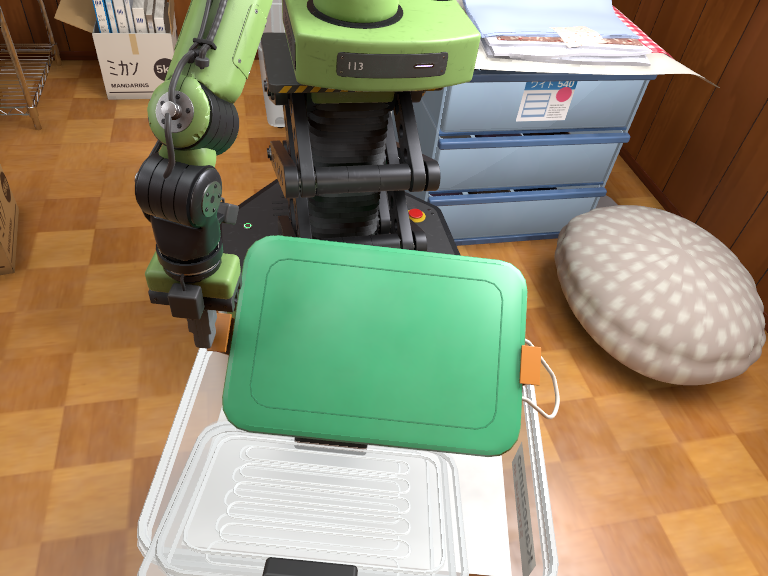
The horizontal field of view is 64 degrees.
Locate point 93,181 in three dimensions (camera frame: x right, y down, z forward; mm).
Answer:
(-849, -311, 1795)

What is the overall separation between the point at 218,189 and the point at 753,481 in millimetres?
1269

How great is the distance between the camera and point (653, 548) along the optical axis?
117.1 cm

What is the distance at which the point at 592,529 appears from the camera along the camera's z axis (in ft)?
3.893

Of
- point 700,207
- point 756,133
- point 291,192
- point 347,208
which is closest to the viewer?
point 291,192

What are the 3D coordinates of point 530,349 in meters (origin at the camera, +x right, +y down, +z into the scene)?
(0.191, 0.080, 0.802)

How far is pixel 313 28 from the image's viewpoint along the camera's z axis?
893 mm

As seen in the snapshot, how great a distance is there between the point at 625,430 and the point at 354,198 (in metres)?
0.784

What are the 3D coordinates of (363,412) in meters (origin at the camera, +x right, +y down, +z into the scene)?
(-0.026, 0.158, 0.779)

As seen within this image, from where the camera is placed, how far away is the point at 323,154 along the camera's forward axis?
1104 millimetres

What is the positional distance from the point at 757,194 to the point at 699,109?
332 mm

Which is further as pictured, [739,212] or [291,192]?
[739,212]

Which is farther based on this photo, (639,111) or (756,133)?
(639,111)

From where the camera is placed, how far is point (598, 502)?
122.8 cm

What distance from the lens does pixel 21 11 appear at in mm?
2138

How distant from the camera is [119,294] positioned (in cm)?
149.6

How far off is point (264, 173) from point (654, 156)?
125.6 cm

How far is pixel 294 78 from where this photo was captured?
96.2 centimetres

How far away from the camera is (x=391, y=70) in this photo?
3.008 ft

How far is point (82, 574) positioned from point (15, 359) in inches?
20.78

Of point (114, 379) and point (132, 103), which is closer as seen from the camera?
point (114, 379)

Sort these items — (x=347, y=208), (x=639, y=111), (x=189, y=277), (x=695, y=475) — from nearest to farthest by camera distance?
(x=189, y=277) → (x=347, y=208) → (x=695, y=475) → (x=639, y=111)

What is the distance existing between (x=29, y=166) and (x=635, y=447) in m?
1.808
